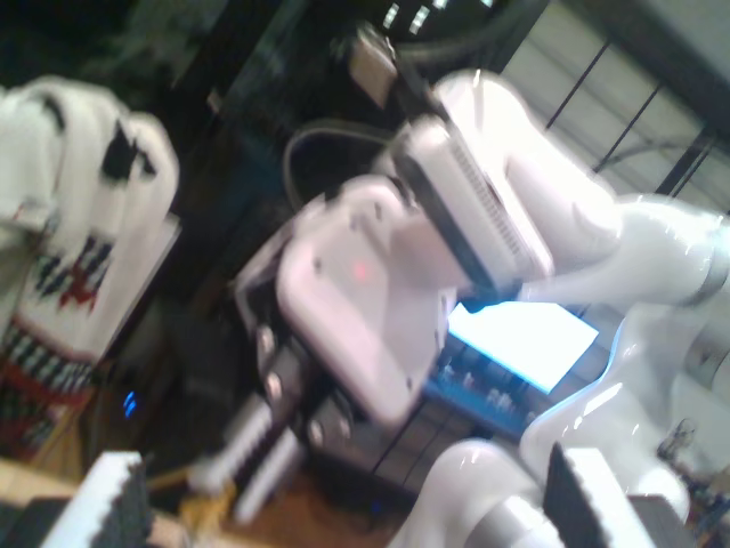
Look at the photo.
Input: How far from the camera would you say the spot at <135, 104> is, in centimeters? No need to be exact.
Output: It's roughly 245 cm from the lens.
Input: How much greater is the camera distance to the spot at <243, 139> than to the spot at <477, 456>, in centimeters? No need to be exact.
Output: By about 194 cm.
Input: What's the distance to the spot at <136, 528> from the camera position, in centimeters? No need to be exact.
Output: Roughly 12 cm.
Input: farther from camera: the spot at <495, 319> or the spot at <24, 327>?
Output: The spot at <495, 319>, I'd say.
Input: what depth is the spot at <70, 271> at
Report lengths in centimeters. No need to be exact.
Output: 109 cm, roughly.
